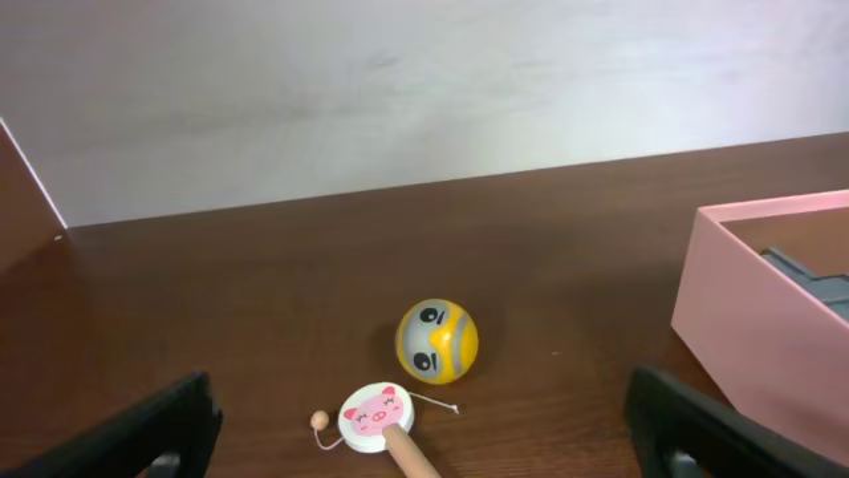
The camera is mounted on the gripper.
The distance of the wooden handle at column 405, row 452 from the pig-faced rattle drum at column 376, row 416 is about 3 cm.
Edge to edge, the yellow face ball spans 6 cm.
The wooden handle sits 25 cm from the camera.
